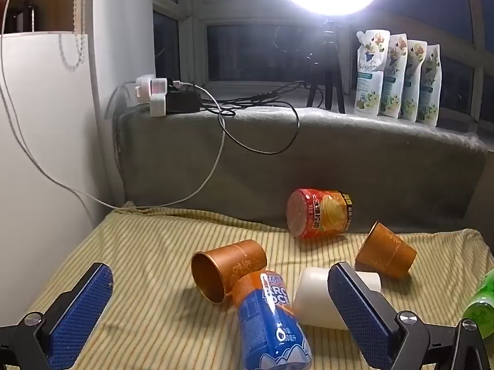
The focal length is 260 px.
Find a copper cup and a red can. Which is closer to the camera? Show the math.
Copper cup: pixel (222, 276), depth ≈ 28.5 cm
Red can: pixel (314, 212), depth ≈ 38.5 cm
Compare the depths: 28.5 < 38.5
Closer: copper cup
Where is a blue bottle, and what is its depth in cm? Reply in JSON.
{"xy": [277, 356], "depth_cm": 18.2}
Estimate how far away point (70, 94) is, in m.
0.409
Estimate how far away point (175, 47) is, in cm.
102.3
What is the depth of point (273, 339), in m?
0.199
